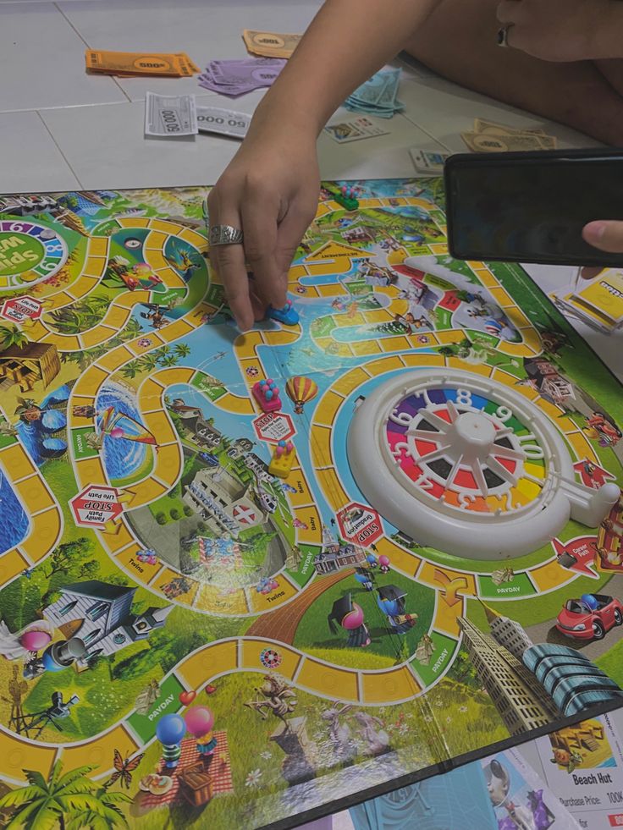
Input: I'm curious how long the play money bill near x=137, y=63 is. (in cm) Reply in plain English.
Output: The span of the play money bill near x=137, y=63 along its longest direction is 11.1 centimetres.
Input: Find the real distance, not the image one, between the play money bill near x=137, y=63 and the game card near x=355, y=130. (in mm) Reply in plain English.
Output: Going straight from the play money bill near x=137, y=63 to the game card near x=355, y=130 covers 247 millimetres.
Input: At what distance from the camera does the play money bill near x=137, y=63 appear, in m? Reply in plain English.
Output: The play money bill near x=137, y=63 appears at a camera distance of 1.025 metres.
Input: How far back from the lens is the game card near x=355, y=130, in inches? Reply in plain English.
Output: Seen from the camera, the game card near x=355, y=130 lies at a depth of 38.0 inches.
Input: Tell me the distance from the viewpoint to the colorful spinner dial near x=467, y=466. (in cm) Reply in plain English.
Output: Looking through the camera, the colorful spinner dial near x=467, y=466 is about 62.3 centimetres away.
